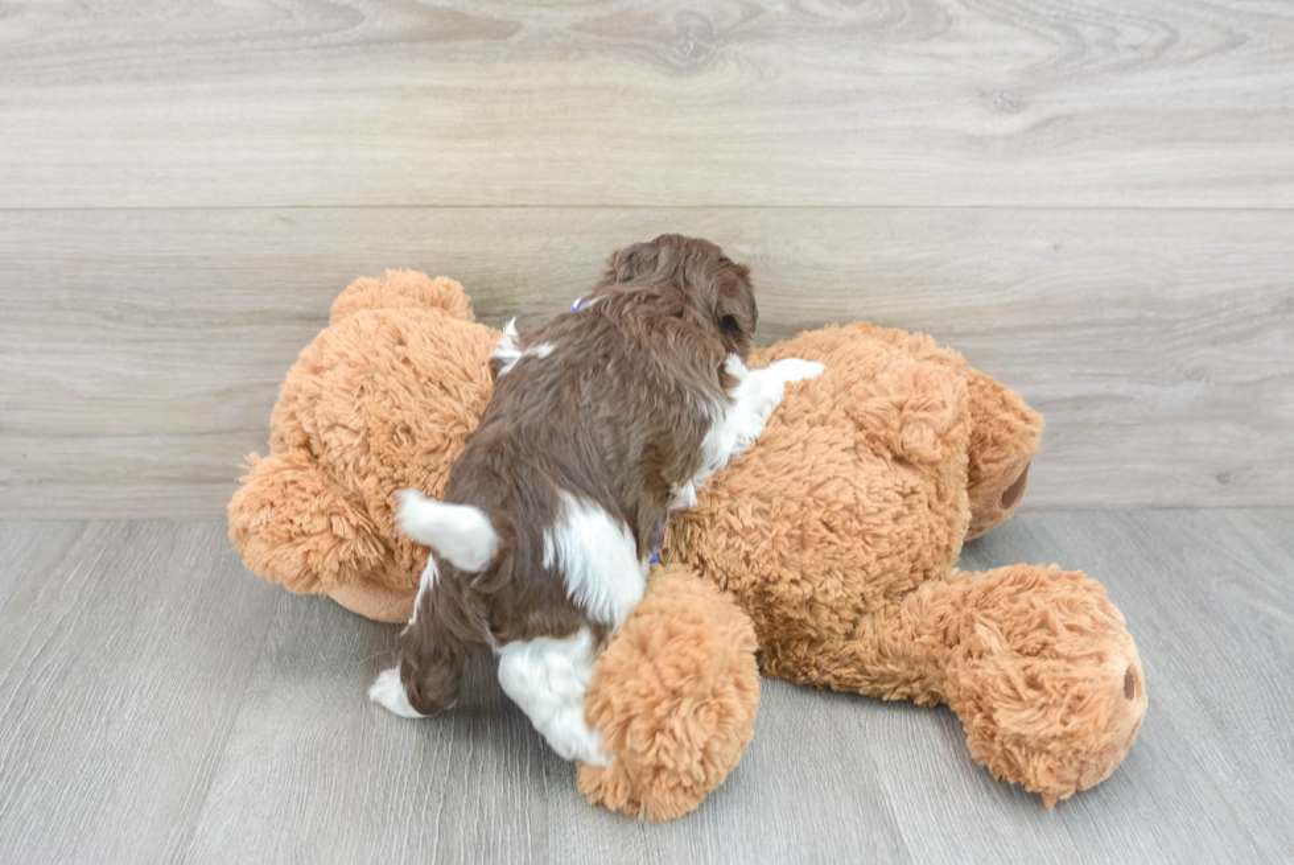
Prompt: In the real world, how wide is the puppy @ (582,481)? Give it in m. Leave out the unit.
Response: 0.097

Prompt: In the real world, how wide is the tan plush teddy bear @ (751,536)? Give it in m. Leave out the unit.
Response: 0.247

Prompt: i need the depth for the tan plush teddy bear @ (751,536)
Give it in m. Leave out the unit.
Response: 0.542

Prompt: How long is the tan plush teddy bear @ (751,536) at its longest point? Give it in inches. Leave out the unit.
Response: 17.8

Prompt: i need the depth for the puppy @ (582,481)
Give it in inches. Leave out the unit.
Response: 19.1

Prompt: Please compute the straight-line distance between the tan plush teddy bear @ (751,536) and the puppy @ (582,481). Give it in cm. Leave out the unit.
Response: 10.5

